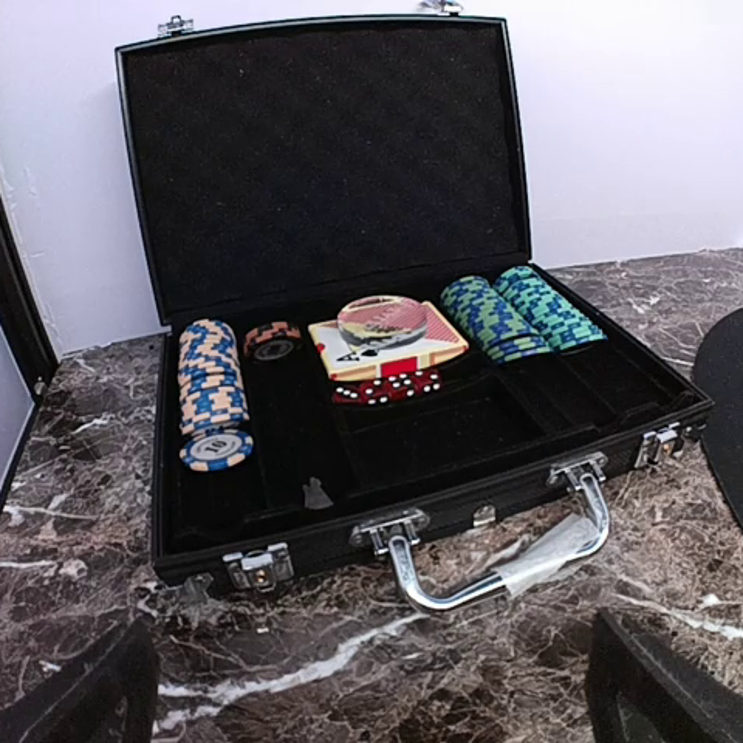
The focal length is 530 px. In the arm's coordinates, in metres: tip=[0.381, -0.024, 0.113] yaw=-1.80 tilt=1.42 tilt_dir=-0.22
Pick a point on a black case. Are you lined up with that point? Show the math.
Black case: at (327, 161)
Where the gripper would land if lowered vertically: below the picture
Offset right in the picture ≈ -0.025 m
Offset up in the picture ≈ 0.336 m
Picture right, in the arm's axes = (cos(yaw), sin(yaw)) = (cos(-1.80), sin(-1.80)) = (-0.227, -0.974)
Picture up, in the arm's axes = (-sin(yaw), cos(yaw)) = (0.974, -0.227)
Move = offset right × picture right + offset up × picture up = -0.025 × (-0.227, -0.974) + 0.336 × (0.974, -0.227) = (0.333, -0.052) m
New position = tip + move = (0.381, -0.024) + (0.333, -0.052) = (0.714, -0.076) m
Length of the move = √(0.333² + (-0.052)²) = 0.337 m
Lined up (within 0.02 m)? 0.337 ≥ 0.02, so no
